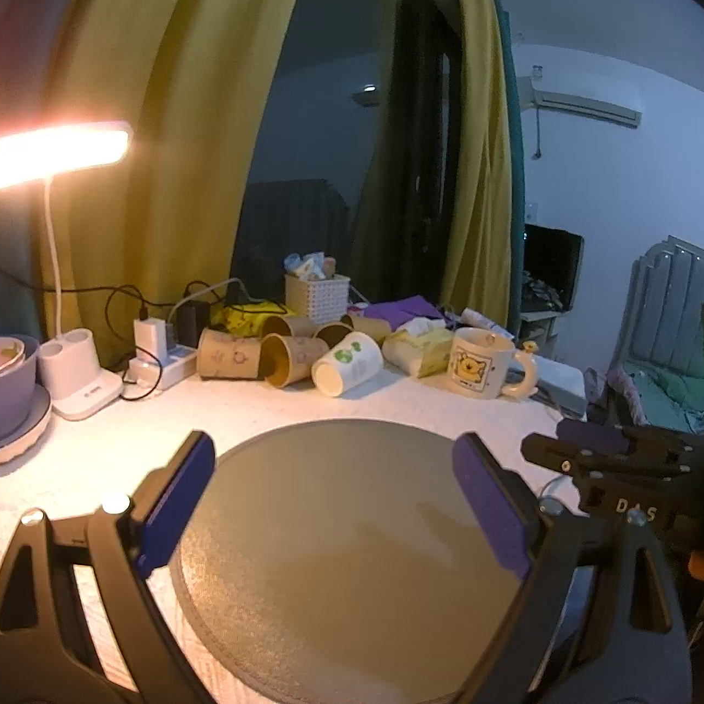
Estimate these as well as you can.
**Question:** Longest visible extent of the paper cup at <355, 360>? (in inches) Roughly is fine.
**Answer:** 4 in

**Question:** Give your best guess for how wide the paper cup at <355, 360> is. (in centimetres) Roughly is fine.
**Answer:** 6 cm

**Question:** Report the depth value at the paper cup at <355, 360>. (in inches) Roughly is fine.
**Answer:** 17 in

